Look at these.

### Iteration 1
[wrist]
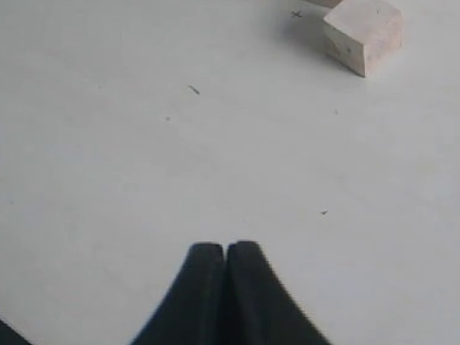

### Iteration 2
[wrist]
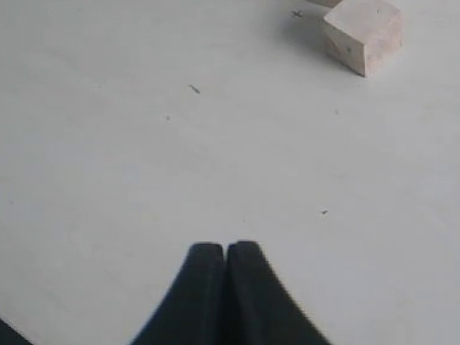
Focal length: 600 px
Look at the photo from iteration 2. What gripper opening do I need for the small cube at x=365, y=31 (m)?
0.054 meters.
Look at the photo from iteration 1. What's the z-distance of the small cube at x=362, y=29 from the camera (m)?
0.419 meters.
